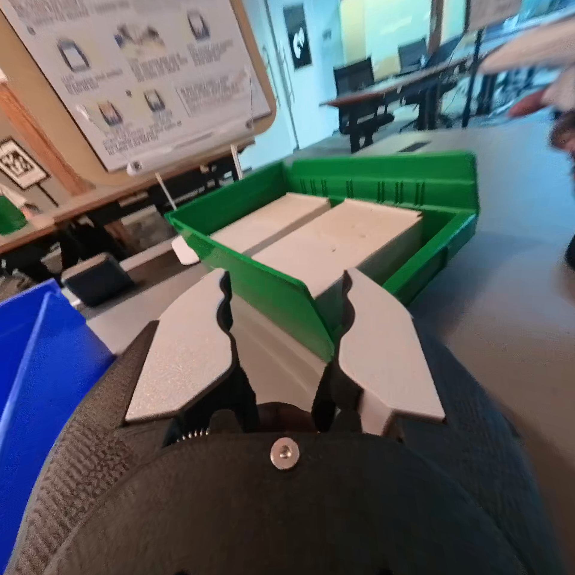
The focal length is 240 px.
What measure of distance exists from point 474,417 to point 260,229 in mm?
293

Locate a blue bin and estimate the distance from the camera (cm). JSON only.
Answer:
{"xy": [37, 358], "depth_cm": 15.2}

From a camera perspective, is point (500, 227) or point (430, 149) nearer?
point (500, 227)

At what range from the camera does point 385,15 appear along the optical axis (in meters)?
3.947

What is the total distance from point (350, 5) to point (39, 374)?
633.4cm

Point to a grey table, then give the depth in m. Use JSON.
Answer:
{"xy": [485, 311], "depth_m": 0.203}

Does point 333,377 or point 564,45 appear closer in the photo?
point 333,377

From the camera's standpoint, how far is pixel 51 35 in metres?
0.302

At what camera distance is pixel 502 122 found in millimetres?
2828

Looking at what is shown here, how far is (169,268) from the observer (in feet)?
1.431

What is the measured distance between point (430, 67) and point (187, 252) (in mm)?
2894

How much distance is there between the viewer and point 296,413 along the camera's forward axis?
0.175 m

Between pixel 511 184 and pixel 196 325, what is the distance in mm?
471

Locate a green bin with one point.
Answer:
(280, 298)

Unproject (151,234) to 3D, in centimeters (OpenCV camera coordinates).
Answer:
(-175.3, -68.0, 312.0)

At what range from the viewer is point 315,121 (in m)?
4.828

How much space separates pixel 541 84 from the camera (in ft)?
10.556

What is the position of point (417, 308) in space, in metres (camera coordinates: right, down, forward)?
(0.121, 0.020, 0.223)

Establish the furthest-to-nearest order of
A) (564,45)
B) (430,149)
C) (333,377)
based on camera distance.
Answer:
1. (430,149)
2. (564,45)
3. (333,377)

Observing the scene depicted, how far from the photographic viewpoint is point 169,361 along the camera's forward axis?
0.243 feet
